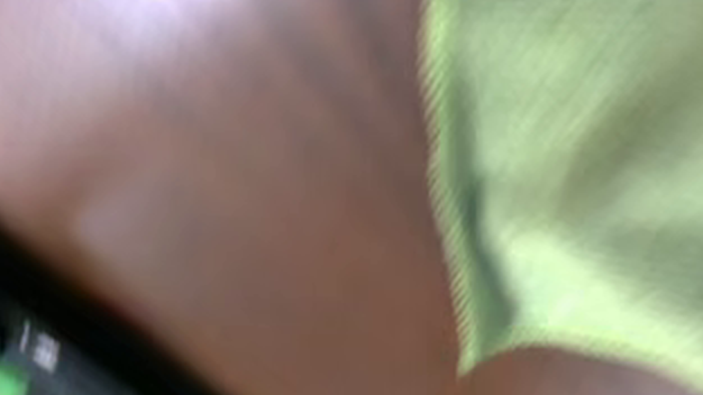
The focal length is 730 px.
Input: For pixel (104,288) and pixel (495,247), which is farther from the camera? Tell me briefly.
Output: Comparing pixel (495,247) and pixel (104,288), the more distant object is pixel (104,288).
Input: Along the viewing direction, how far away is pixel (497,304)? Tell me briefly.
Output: From where the picture was taken, pixel (497,304) is about 7 in away.
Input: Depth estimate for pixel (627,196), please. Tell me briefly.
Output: Looking through the camera, pixel (627,196) is about 6 in away.
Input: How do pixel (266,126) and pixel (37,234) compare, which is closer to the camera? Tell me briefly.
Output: Weighing pixel (266,126) against pixel (37,234) for camera distance, the nearer is pixel (266,126).
